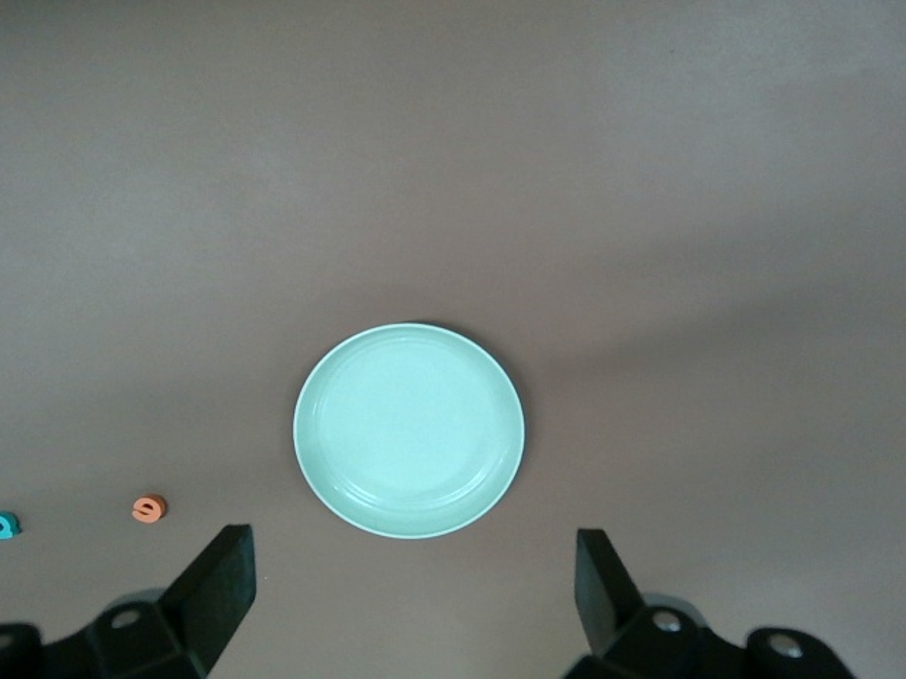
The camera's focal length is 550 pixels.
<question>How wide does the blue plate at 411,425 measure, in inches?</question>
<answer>7.8 inches</answer>
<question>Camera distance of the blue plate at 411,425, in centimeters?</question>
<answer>49.1 centimeters</answer>
